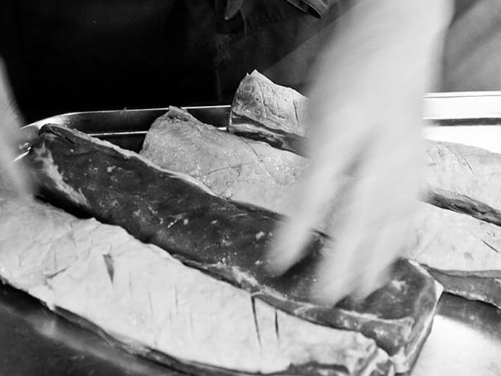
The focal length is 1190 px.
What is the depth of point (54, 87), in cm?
121.7
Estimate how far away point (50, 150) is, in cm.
98.0
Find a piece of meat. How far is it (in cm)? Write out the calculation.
Position in the image: (221, 237)
Edges: (32, 149), (425, 332)
Apparent size = sqrt((425 - 32)**2 + (332 - 149)**2) = 434 px
Actual size ~ 32.9 cm
Distance = focal length * actual size / apparent size = 1190 * 32.9 / 434 = 90.2 cm
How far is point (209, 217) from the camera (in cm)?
90.6
